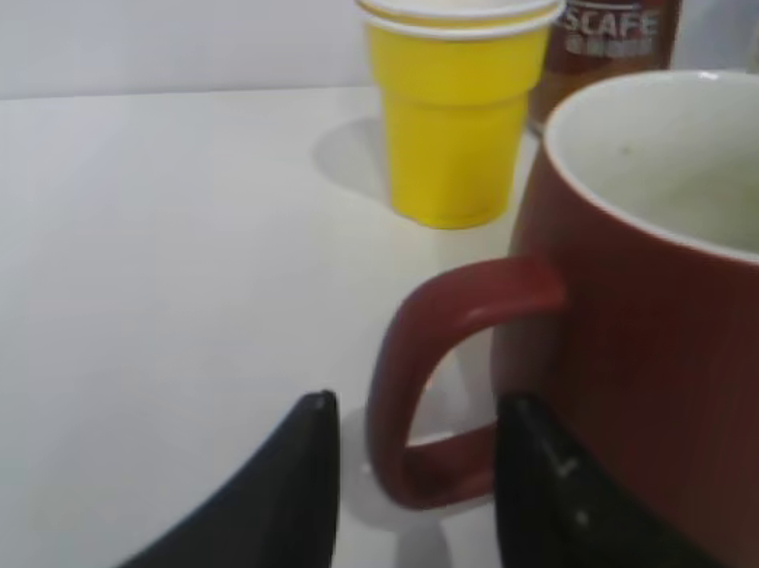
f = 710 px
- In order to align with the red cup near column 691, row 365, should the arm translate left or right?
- Confirmed: right.
